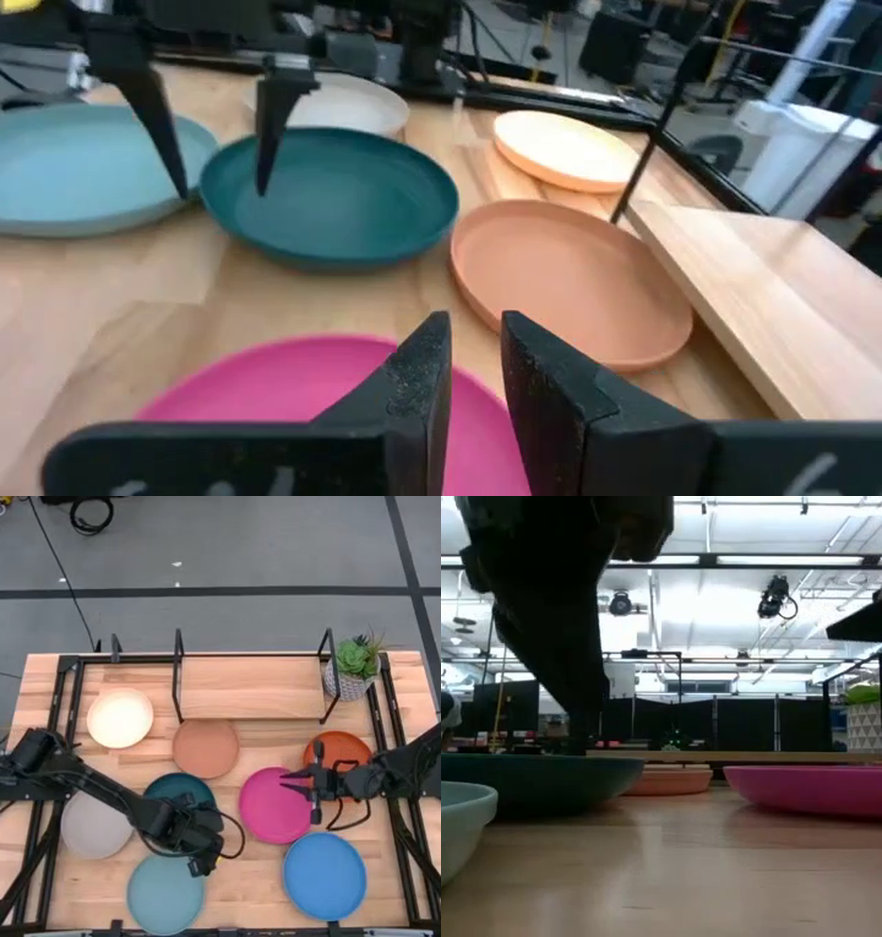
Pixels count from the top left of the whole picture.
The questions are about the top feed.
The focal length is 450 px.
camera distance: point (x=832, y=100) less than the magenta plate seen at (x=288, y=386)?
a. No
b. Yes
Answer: a
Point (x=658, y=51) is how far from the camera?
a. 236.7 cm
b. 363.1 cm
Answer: b
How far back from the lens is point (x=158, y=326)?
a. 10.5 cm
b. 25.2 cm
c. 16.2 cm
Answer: b
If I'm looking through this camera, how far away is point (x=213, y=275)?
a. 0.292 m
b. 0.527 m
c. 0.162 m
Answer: a
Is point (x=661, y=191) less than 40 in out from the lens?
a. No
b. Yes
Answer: b
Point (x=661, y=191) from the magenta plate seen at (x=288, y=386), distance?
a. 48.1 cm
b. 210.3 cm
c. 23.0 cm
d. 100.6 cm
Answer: a
